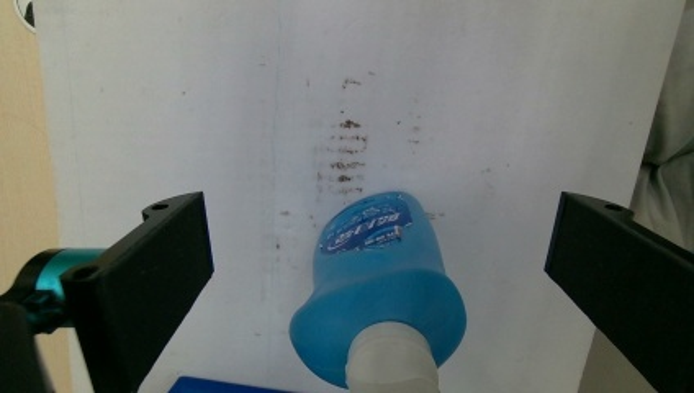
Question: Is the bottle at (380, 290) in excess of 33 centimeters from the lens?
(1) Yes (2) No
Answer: 2

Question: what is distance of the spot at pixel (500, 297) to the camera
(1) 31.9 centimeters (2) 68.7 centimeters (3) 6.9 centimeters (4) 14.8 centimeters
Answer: 1

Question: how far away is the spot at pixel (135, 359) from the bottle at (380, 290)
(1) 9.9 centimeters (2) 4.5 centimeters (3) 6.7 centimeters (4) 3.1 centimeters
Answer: 1

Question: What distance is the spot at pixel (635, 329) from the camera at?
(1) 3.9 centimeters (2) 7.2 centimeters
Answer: 2

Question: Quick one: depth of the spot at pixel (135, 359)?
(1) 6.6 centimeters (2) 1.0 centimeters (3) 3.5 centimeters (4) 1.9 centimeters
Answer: 1

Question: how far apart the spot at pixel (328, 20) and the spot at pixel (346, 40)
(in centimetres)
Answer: 2.0 centimeters

